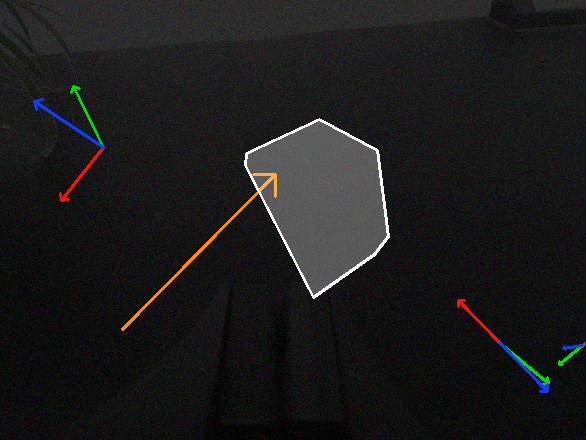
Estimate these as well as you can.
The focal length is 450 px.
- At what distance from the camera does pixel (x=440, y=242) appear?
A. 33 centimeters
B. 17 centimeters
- A
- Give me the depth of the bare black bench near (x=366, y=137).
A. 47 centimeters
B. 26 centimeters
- A
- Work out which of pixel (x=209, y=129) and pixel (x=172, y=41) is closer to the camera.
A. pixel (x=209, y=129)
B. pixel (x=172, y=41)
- A
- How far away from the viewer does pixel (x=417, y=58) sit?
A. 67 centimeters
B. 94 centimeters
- A
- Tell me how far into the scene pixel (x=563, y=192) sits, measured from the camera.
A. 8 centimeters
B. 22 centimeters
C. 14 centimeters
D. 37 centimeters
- D
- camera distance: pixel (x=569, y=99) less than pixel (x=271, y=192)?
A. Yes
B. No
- B
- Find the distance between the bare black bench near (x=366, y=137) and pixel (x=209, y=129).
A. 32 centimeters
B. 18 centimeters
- B
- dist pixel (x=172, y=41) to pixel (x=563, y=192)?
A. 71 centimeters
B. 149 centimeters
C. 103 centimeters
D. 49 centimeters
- A
